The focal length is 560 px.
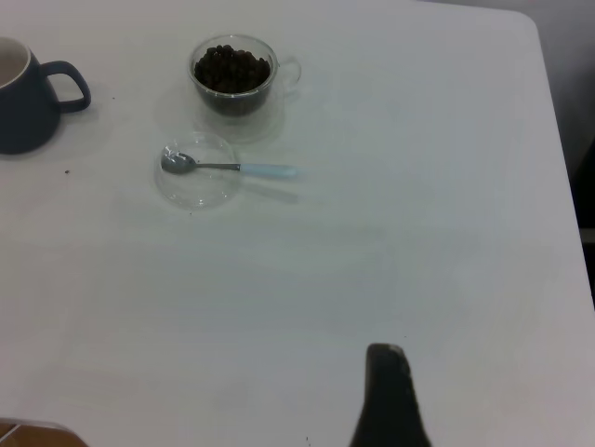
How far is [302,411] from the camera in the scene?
17.70 inches

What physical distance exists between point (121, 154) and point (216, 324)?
21.1cm

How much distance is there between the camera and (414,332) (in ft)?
1.604

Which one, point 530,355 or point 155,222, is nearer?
point 530,355

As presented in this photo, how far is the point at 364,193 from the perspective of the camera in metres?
0.565

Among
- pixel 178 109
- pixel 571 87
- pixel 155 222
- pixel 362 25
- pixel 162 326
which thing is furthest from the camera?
pixel 571 87

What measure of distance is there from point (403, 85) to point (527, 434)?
0.385m

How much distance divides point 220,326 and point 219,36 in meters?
0.294

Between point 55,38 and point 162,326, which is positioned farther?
point 55,38

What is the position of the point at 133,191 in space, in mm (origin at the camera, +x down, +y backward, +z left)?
(-36, -552, 155)

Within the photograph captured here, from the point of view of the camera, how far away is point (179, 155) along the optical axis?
575mm

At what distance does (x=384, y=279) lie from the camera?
0.514m

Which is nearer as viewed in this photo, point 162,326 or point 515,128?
point 162,326

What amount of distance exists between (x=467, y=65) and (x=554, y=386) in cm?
37.8

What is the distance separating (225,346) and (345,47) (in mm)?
391

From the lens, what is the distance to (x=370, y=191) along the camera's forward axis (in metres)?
0.566

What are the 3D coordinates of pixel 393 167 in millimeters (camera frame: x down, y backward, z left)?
(-63, -584, -104)

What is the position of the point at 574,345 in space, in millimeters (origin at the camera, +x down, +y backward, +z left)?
(100, -490, -242)

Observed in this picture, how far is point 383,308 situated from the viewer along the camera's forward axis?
49.9 centimetres

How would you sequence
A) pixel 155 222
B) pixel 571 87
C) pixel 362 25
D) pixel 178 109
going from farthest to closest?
1. pixel 571 87
2. pixel 362 25
3. pixel 178 109
4. pixel 155 222

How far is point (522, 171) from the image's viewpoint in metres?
0.588

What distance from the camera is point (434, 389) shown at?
464mm

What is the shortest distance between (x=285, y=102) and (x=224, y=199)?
0.473 feet
